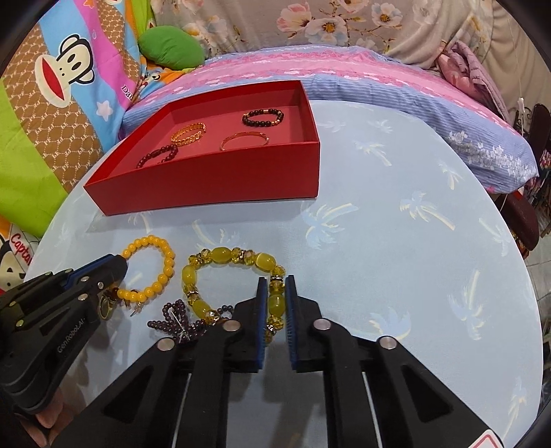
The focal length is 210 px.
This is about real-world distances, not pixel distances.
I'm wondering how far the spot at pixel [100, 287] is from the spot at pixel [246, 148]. Around 13.8 centimetres.
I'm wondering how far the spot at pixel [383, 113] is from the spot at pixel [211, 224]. Around 32.0 centimetres.
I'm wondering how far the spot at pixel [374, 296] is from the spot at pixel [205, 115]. Around 37.0 centimetres.
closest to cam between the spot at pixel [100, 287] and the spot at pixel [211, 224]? The spot at pixel [100, 287].
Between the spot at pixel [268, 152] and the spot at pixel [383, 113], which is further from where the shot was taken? The spot at pixel [383, 113].
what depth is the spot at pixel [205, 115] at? Around 32.3 centimetres.
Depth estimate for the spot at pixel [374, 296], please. Around 11.5 centimetres.
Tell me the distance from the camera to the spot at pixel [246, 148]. Around 13.3 centimetres.
